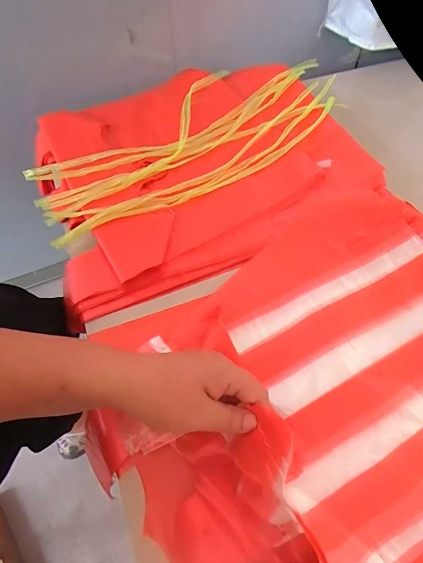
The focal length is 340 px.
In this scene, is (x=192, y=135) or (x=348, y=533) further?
(x=192, y=135)

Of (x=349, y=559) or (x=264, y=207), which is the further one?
(x=264, y=207)

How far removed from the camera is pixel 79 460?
71.4 cm

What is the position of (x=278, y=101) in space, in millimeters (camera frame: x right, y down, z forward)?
(119, -320, 602)

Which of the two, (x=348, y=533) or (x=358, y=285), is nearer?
(x=348, y=533)

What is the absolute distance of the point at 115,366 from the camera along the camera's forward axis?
257 mm

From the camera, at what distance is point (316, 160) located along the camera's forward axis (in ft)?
1.727

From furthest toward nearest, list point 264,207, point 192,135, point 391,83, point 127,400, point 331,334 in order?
point 391,83 > point 192,135 > point 264,207 > point 331,334 > point 127,400

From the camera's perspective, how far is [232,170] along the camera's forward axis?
52.5cm

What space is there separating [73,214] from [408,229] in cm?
44.2

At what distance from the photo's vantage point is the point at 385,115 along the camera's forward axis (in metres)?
0.745

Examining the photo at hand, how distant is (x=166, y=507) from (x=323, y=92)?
25.23 inches

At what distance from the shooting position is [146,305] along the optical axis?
42.9cm

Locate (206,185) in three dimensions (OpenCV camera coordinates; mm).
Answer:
(-8, -145, 511)

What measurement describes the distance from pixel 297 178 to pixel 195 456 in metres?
0.402

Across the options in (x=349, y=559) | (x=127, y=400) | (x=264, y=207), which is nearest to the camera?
(x=127, y=400)

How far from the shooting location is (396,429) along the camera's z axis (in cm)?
33.3

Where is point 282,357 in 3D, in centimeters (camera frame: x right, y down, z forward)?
(7.8, 8.3, 37.3)

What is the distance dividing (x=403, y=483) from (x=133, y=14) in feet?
2.386

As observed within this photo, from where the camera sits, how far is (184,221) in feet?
1.557

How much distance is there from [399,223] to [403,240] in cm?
3.0

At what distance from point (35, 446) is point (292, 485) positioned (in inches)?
15.47

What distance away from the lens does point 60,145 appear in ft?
1.799
